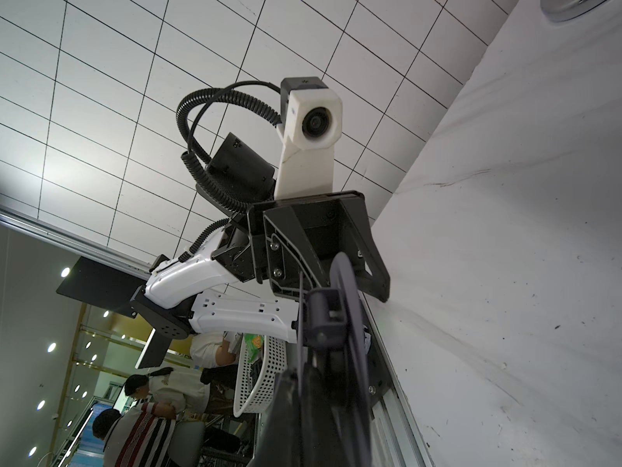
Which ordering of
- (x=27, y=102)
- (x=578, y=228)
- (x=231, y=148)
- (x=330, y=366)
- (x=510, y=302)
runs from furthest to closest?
1. (x=27, y=102)
2. (x=510, y=302)
3. (x=578, y=228)
4. (x=231, y=148)
5. (x=330, y=366)

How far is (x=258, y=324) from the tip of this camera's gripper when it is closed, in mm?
373

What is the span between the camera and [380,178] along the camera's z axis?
2.265 ft

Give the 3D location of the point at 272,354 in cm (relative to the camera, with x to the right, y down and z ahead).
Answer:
(-10.7, 30.5, 70.4)

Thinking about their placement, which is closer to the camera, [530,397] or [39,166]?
[530,397]

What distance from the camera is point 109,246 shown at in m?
0.663

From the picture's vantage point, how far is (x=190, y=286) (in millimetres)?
373

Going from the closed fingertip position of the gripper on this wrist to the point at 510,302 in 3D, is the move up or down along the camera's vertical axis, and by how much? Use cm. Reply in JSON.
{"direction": "down", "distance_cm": 2.4}

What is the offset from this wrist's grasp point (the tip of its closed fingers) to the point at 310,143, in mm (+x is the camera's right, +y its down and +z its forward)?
(2, -108, 84)

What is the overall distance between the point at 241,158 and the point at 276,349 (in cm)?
60.8

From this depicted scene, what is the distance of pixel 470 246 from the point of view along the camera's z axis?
15.33 inches

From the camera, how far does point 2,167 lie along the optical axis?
566 millimetres

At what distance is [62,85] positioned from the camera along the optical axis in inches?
20.65

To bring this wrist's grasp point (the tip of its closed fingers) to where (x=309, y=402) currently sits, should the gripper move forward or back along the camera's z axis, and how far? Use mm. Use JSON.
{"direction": "back", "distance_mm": 21}

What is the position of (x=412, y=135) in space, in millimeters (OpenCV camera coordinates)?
(249, -226, 654)

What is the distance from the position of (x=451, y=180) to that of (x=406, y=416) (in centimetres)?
36.3

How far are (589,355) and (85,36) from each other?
2.868 ft

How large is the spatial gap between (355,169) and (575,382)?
528mm

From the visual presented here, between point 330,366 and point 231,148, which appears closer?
point 330,366

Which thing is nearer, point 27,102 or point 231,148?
point 231,148

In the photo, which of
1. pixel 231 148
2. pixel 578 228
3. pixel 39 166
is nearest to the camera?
pixel 231 148

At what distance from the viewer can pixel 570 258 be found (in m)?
0.275

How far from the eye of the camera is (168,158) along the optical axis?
601 millimetres

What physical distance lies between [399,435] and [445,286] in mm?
208

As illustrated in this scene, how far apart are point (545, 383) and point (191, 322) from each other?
0.462 metres

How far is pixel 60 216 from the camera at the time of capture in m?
0.619

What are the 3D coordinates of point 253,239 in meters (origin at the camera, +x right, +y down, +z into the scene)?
(-0.047, 0.004, 0.209)
